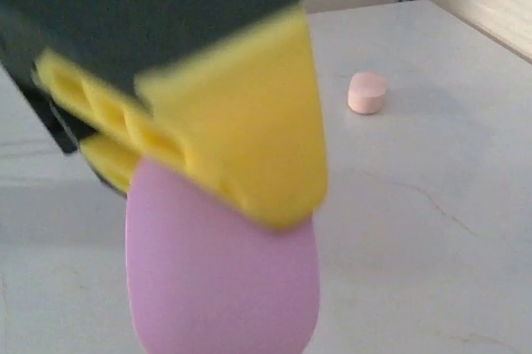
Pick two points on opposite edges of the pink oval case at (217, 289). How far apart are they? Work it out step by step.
Physical size ≈ 4.1 cm
Edges: (126, 256), (314, 326)
Size in pixels = sqrt((314 - 126)^2 + (326 - 256)^2) = 201 px
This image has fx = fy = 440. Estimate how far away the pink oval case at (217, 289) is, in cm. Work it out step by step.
Distance from the camera = focal length * physical size / size in pixels = 440 * 4.1 / 201 = 9.0 cm
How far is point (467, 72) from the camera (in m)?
0.57
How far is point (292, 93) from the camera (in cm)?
8.1
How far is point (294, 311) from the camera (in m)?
0.09
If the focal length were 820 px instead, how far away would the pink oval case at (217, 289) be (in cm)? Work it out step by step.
Distance from the camera = focal length * physical size / size in pixels = 820 * 4.1 / 201 = 16.7 cm
